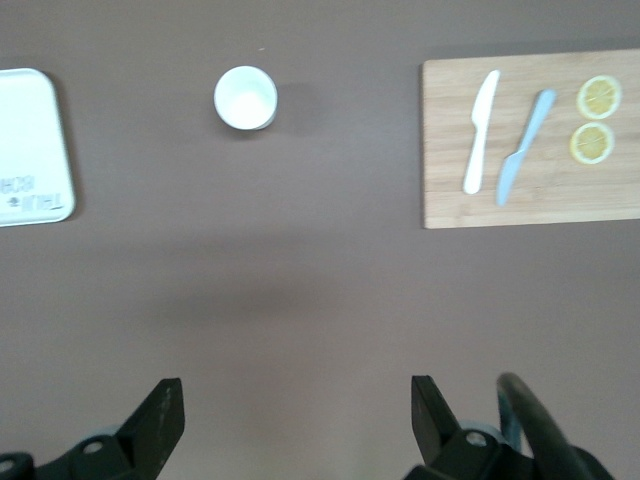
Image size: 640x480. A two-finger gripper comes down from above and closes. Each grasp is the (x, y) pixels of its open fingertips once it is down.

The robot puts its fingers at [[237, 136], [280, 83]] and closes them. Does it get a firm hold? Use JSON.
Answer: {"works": true}

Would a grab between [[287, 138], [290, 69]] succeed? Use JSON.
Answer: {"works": false, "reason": "slips"}

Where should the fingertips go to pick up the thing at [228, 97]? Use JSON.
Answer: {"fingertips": [[225, 125], [273, 77]]}

